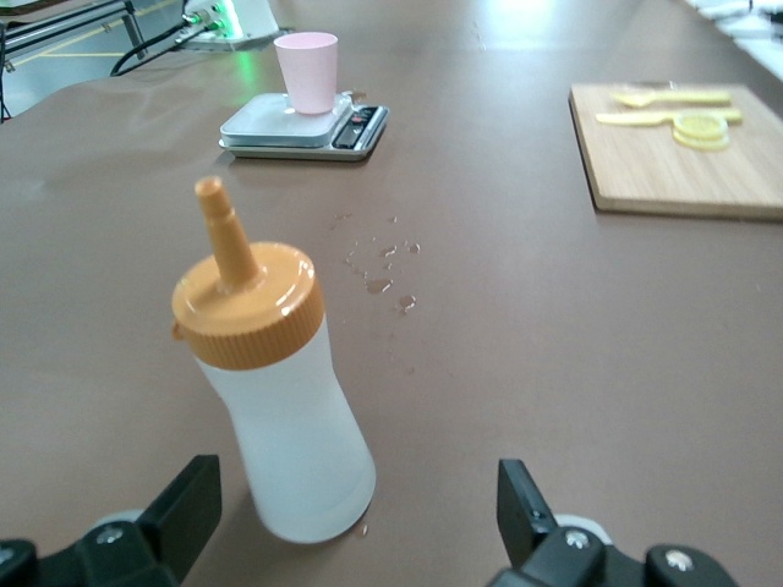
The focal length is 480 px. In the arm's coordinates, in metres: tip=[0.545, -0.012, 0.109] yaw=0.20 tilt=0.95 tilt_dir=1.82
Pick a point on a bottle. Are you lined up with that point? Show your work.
Bottle: pixel (248, 305)
Spot straight below the gripper: (390, 575)
Error right in the picture ≈ -0.034 m
Error up in the picture ≈ 0.035 m
Picture right, in the arm's axes = (cos(yaw), sin(yaw)) = (cos(0.20), sin(0.20)) = (0.980, 0.199)
Picture up, in the arm's axes = (-sin(yaw), cos(yaw)) = (-0.199, 0.980)
Move = error right * picture right + error up * picture up = -0.034 * (0.980, 0.199) + 0.035 * (-0.199, 0.980) = (-0.040, 0.028) m
Target = tip + move = (0.545, -0.012) + (-0.040, 0.028) = (0.505, 0.016) m
Length of the move = sqrt((-0.040)^2 + 0.028^2) = 0.049 m
Lined up (within 0.02 m)? 0.049 >= 0.02, so no
